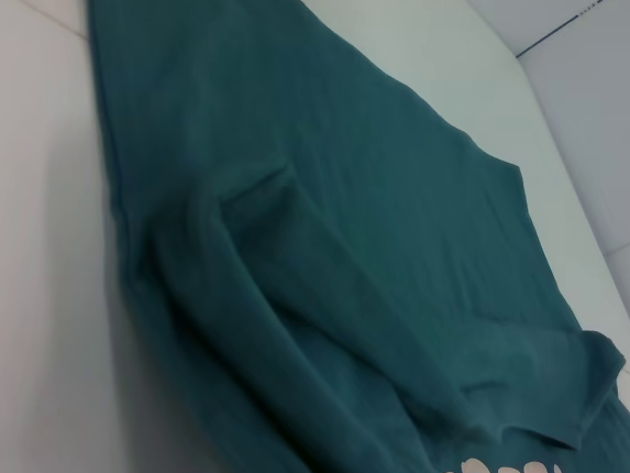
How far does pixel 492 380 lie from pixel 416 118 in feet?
0.803

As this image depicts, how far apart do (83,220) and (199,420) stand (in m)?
0.083

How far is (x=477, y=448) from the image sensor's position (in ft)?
1.210

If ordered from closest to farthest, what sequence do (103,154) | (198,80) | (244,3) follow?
(103,154) < (198,80) < (244,3)

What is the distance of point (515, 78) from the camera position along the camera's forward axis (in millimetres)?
1006

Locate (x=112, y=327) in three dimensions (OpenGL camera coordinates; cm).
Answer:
(-7.0, -3.1, -23.1)

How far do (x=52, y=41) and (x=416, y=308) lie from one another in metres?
0.247

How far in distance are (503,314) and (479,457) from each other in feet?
0.551

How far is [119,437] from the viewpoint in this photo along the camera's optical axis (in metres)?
0.214

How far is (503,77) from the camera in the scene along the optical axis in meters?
0.941

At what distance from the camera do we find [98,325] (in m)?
0.227

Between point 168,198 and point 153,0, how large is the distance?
12.6cm

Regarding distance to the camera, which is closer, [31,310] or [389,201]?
[31,310]

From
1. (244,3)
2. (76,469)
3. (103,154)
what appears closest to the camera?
(76,469)

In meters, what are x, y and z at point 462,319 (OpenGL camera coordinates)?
(0.099, -0.056, -0.452)

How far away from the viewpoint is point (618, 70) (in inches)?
38.17

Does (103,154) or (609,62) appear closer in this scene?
(103,154)

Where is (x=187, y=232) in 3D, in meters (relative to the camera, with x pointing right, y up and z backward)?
(-0.051, 0.002, -0.270)

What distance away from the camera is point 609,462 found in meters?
0.518

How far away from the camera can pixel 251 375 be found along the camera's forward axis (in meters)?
0.261

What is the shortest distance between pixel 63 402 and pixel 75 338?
0.022 meters

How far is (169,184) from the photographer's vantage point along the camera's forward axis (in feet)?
0.925
